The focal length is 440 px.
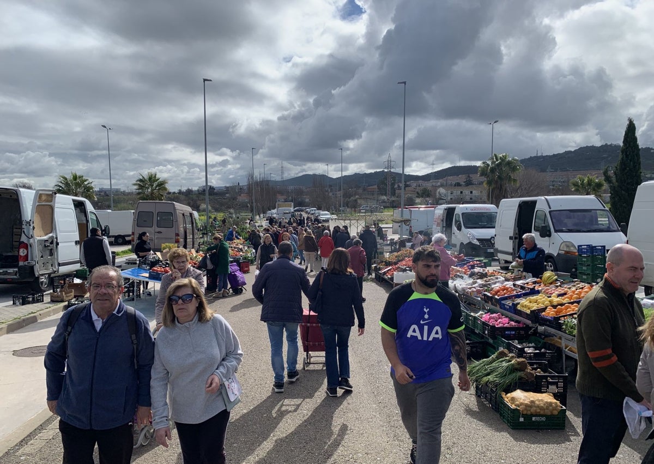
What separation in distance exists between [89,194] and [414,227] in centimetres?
2919

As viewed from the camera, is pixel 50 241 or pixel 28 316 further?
pixel 50 241

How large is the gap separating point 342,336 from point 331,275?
767 mm

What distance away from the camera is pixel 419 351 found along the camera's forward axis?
343 cm

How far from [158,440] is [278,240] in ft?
56.6

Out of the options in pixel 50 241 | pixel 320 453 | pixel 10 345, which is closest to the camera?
pixel 320 453

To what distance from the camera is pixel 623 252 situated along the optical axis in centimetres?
307

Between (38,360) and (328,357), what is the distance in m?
4.65

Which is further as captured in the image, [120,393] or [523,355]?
[523,355]

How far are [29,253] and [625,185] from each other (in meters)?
35.7

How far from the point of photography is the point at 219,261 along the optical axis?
40.2ft

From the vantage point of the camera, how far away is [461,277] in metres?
10.3

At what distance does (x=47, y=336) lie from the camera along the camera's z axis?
8164mm

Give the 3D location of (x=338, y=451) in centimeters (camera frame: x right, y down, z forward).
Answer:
(10, 206, 418)

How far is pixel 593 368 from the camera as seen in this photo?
3.07 m

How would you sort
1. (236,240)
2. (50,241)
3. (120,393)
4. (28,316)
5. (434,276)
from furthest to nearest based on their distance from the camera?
(236,240) → (50,241) → (28,316) → (434,276) → (120,393)

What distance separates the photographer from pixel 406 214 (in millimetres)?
34375

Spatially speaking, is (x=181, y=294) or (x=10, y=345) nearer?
(x=181, y=294)

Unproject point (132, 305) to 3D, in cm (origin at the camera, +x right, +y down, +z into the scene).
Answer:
(-497, 187, 1138)

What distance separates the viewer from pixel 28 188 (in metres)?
11.7

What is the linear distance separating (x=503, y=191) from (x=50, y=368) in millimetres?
42250

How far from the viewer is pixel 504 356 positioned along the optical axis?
5.58 meters

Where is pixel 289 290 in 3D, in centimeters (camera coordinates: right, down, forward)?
(-47, 74, 562)
